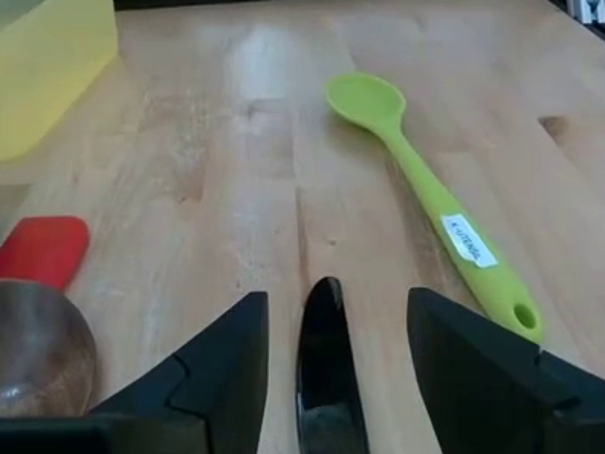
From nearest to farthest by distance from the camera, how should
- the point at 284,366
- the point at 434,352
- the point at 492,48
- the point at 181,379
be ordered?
the point at 181,379
the point at 434,352
the point at 284,366
the point at 492,48

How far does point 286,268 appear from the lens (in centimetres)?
20.5

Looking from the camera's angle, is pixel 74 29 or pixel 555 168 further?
pixel 74 29

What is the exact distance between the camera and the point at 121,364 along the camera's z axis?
0.17m

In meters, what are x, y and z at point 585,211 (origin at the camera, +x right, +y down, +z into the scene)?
(0.126, -0.007, 0.223)

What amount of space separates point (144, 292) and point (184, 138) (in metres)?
0.12

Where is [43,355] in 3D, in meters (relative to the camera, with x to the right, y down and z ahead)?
(-0.082, 0.041, 0.154)

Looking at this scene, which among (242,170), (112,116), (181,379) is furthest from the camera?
(112,116)

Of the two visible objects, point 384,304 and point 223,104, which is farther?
point 223,104

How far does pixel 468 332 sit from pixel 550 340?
112mm

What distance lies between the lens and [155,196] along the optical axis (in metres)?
0.25

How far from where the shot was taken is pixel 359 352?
17.3cm

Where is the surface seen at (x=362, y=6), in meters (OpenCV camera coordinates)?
(0.054, -0.199, 0.444)

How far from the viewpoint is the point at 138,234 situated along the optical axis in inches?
8.84

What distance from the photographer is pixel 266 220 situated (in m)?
0.23

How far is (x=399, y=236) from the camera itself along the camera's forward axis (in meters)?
0.22

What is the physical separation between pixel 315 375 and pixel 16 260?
14.0 cm

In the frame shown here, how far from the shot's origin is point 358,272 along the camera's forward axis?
0.661ft

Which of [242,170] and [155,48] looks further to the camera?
[155,48]

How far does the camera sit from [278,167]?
0.853ft

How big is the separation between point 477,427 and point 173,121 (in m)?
0.27

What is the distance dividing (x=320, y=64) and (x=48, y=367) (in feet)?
0.90

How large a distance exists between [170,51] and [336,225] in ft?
0.81
